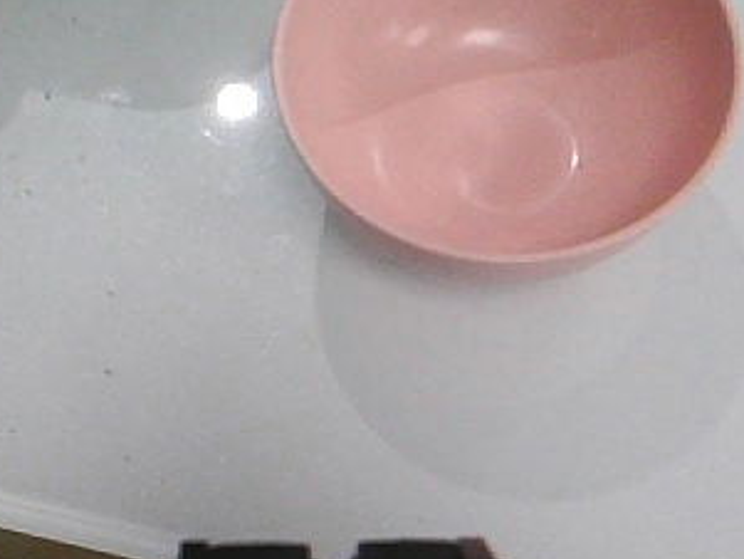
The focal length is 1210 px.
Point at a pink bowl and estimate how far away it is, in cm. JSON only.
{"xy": [507, 72], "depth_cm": 40.9}
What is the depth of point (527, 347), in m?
0.38
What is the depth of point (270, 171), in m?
0.41
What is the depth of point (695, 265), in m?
0.39
